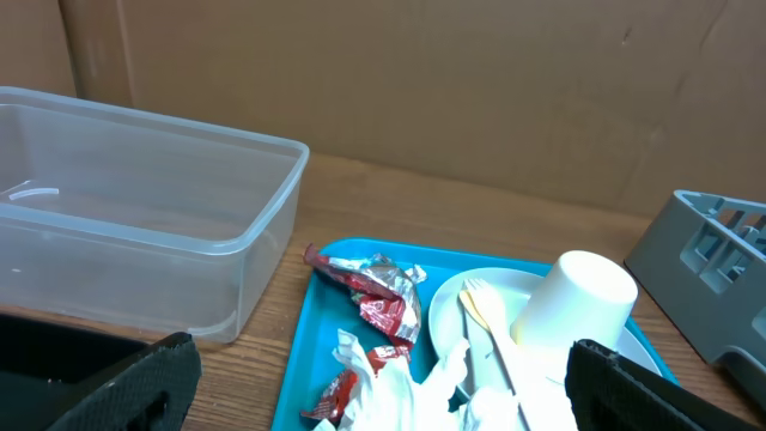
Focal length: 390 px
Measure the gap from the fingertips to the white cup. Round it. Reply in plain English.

23 cm away.

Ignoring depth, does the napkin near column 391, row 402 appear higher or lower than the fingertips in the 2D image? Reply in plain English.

In the 2D image, the napkin near column 391, row 402 appears lower than the fingertips.

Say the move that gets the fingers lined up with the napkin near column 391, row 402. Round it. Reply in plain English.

The move is 1 cm right and 11 cm down.

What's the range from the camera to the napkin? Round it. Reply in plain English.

The napkin sits about 21 cm away.

